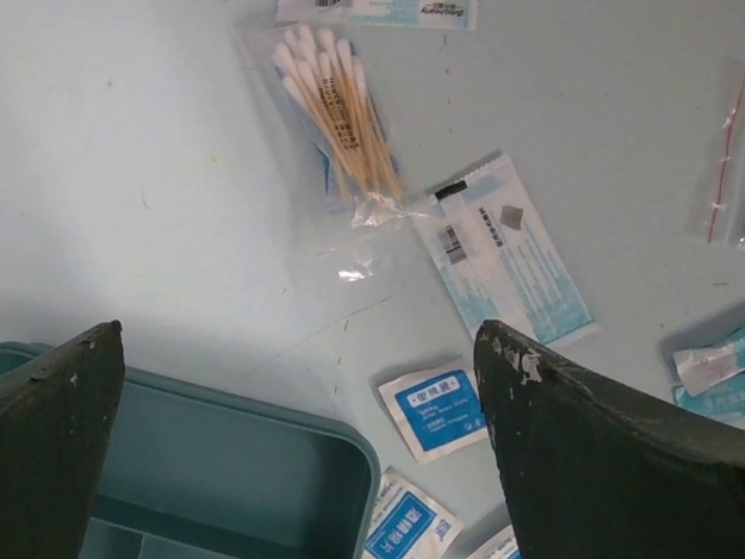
1. which direction does the teal divided tray near (x=238, y=479) need to be dragged to reach the plastic-wrapped white packet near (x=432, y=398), right or left?
right
2. Would advancing the gripper 200 mm along its pointing direction leave the fingertips short of the point level with the plastic-wrapped white packet?
no
3. Moving forward 21 mm, would the gripper's fingertips stop short of the teal divided tray near (x=238, y=479)?
yes
